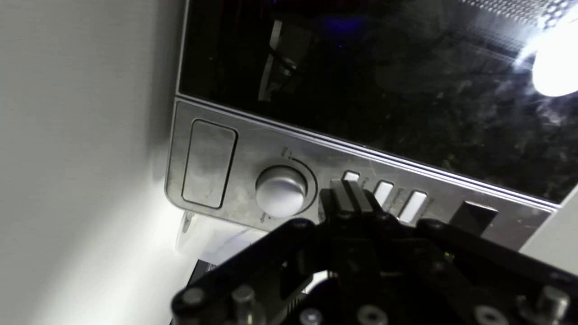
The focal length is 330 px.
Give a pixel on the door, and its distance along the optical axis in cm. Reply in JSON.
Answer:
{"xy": [375, 90], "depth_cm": 17.6}

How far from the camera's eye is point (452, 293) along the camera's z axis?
0.261ft

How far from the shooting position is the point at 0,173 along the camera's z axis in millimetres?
104

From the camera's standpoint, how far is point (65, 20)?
0.366 ft

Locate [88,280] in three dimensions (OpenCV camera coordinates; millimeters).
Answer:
(-114, 66, 186)

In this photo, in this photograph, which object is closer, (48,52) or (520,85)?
(48,52)

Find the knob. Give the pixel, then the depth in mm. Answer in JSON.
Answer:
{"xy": [280, 194], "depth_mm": 200}

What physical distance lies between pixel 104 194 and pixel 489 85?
208mm

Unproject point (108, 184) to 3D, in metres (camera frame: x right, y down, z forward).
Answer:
(-0.096, 0.011, 0.175)

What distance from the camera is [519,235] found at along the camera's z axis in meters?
0.214

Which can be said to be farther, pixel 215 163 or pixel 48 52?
pixel 215 163

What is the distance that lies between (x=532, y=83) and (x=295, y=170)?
0.132 m

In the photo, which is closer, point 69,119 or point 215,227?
point 69,119

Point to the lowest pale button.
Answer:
(351, 175)

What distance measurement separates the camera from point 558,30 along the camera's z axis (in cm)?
15.7

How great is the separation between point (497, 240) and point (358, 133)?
0.399ft

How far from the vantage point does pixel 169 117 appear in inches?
9.17

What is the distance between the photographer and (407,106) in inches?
7.05

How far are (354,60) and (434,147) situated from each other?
69 millimetres

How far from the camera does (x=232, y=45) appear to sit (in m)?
0.172
